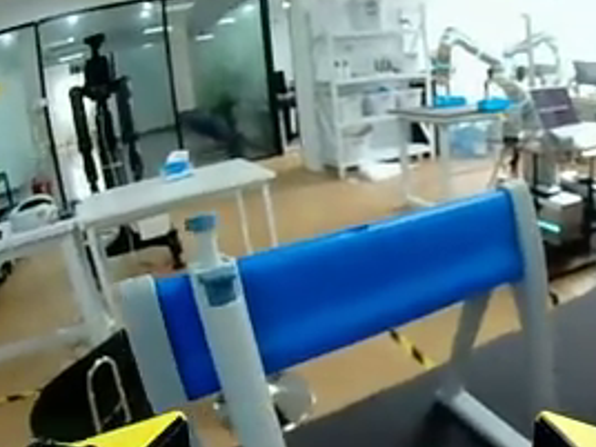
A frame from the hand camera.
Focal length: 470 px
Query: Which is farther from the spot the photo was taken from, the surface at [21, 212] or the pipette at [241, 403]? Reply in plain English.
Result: The surface at [21, 212] is further.
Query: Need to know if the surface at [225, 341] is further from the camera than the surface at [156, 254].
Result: no
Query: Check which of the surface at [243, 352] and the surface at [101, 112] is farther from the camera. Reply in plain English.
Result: That would be the surface at [101, 112].
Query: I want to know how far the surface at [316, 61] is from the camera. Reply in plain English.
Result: Around 4.69 m.
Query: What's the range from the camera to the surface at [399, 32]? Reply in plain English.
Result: It's about 4.66 m away.
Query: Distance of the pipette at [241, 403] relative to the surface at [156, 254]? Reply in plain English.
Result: It comes to 3.20 m.
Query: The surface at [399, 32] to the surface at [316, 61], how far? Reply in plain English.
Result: The distance is about 0.94 m.
